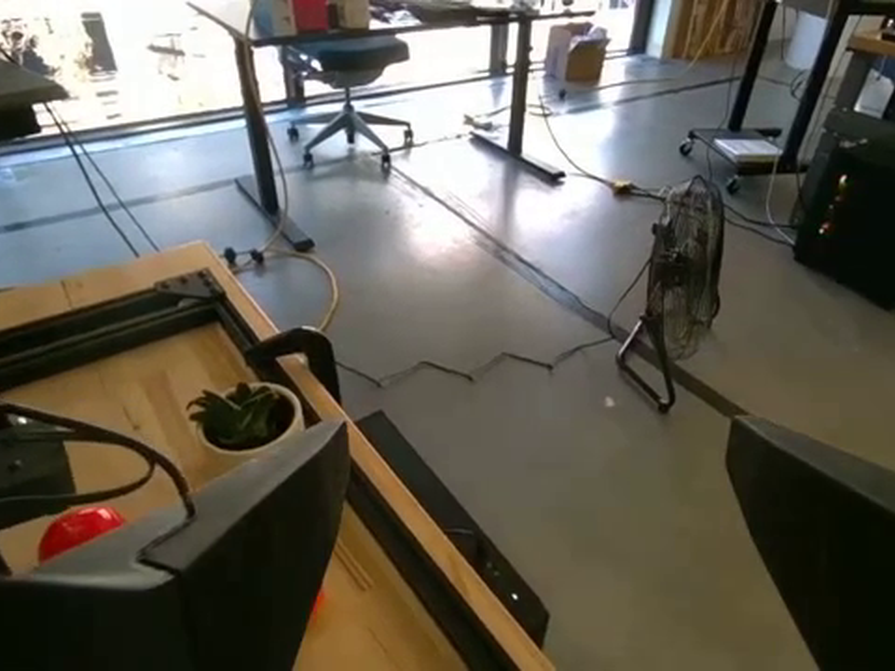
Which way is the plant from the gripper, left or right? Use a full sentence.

Compared with the jaws, the plant is off to the left.

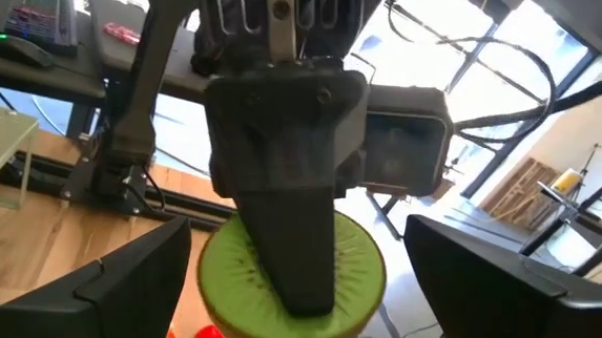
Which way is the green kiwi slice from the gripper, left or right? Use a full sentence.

Compared with the jaws, the green kiwi slice is off to the left.

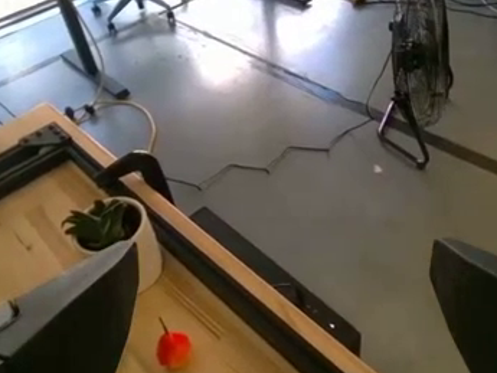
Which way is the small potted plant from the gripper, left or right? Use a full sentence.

Compared with the jaws, the small potted plant is off to the left.

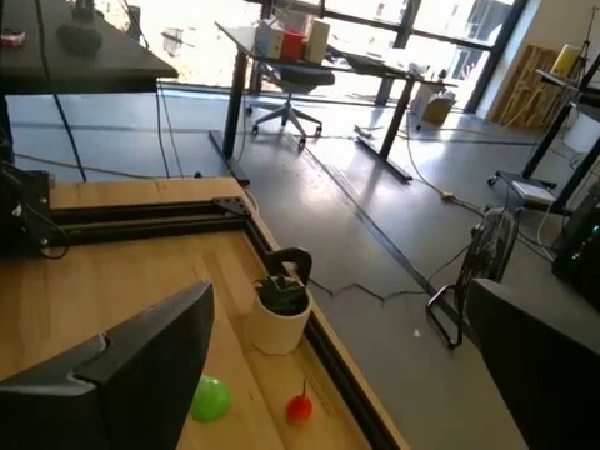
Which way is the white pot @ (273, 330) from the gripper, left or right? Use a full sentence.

Compared with the jaws, the white pot is off to the left.

